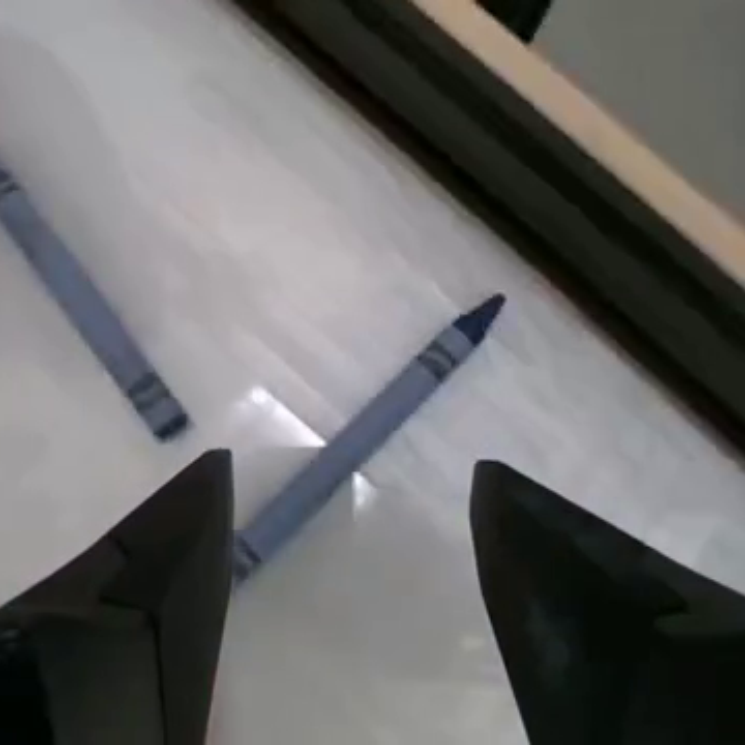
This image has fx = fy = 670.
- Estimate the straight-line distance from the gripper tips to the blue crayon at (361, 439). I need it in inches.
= 2.2
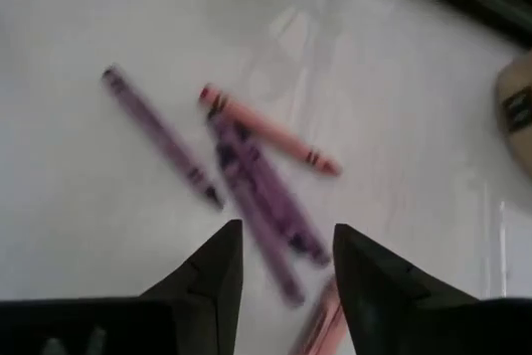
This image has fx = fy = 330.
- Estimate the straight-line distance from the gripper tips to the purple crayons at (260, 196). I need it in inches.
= 2.7
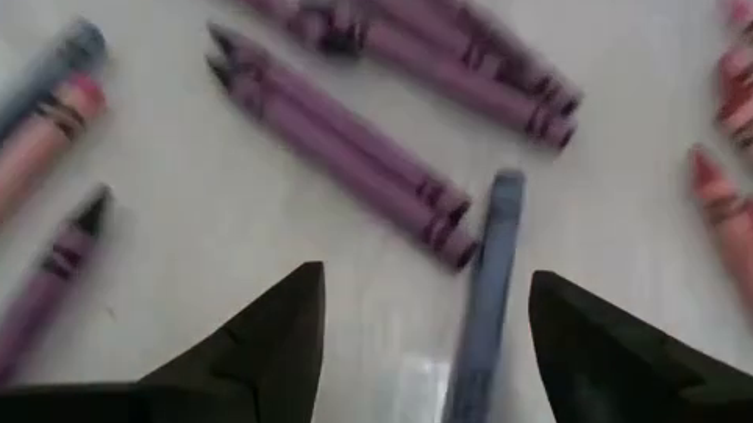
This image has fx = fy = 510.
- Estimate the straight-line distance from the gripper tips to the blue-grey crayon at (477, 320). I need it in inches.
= 0.8
